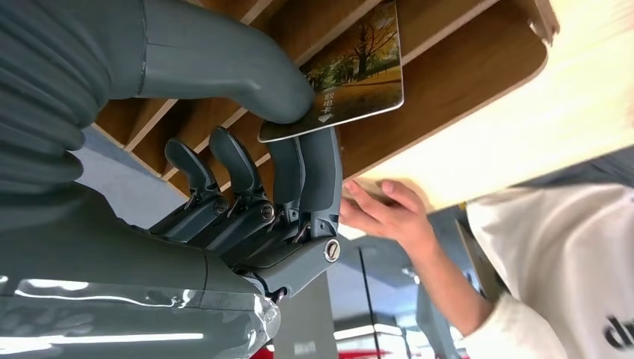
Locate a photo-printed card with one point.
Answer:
[354,75]

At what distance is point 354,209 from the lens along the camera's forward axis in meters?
0.552
